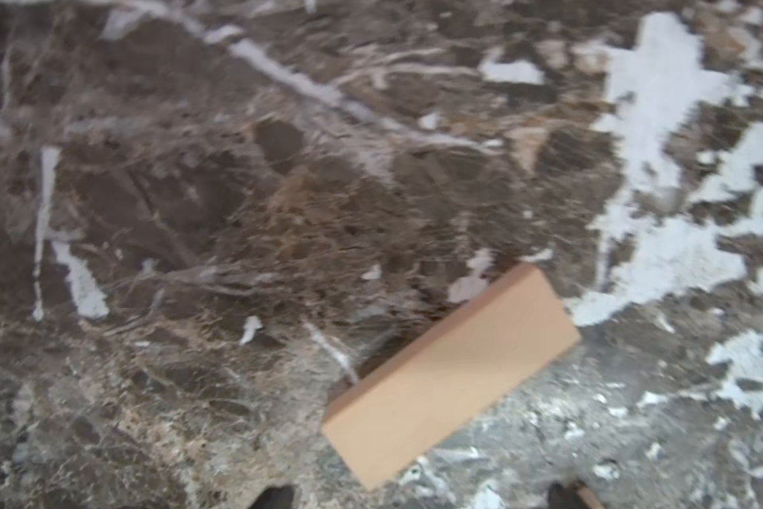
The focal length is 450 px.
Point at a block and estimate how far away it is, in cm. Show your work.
Pixel: (497, 339)
Endpoints: (340, 454), (556, 297)
Apparent size = √((556 - 340)² + (454 - 297)²) = 267 px
True size ≈ 8.8 cm
Distance = focal length × true size / apparent size = 450 × 8.8 / 267 = 14.8 cm
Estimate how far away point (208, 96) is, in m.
0.147
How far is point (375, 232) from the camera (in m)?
0.156
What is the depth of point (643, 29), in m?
0.151
